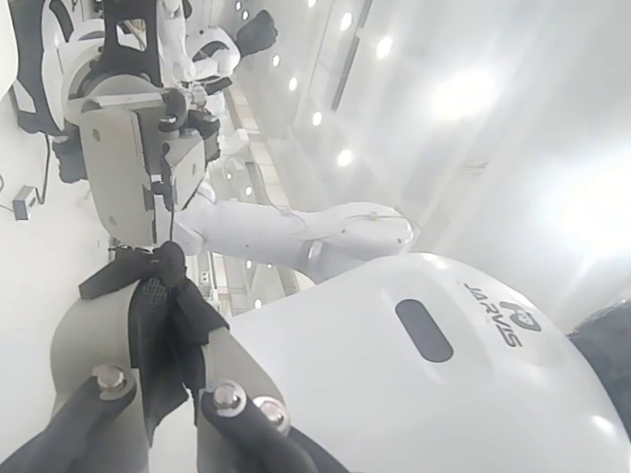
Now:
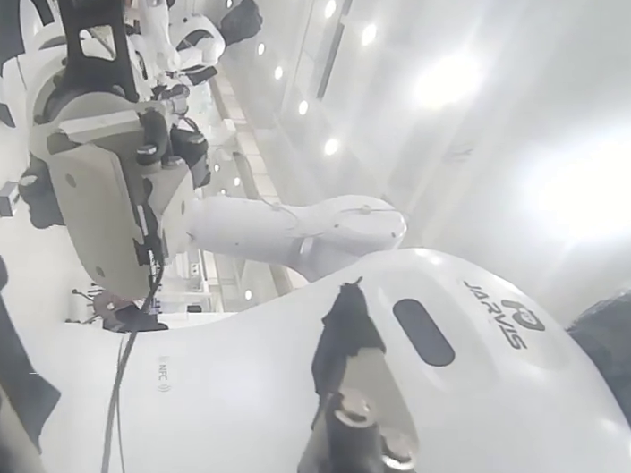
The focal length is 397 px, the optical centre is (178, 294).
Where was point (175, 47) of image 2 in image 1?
[191, 58]
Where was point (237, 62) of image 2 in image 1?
[252, 73]
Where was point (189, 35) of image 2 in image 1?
[205, 46]
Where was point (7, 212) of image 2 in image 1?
[22, 215]
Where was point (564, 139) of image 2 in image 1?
[581, 153]
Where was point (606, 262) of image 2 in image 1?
[624, 279]
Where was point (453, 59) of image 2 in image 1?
[469, 73]
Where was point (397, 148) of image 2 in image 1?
[411, 160]
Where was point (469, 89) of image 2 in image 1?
[485, 103]
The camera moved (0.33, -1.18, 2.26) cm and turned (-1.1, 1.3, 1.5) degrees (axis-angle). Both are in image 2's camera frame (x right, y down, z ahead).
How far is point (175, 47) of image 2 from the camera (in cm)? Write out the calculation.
Match in image 1: (191, 58)
Lens distortion: small
With the camera's turn undone = (191, 58) rotated by (1.1, -1.3, -1.5) degrees = (176, 47)
Parallax in x = 176 - 175 = 1 px, too small to triangulate
Depth ≈ 215.1 cm
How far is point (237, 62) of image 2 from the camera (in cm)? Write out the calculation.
Match in image 1: (252, 73)
Lens distortion: small
With the camera's turn undone = (252, 73) rotated by (1.1, -1.3, -1.5) degrees = (238, 62)
Parallax in x = 238 - 237 = 1 px, too small to triangulate
Depth ≈ 642.4 cm
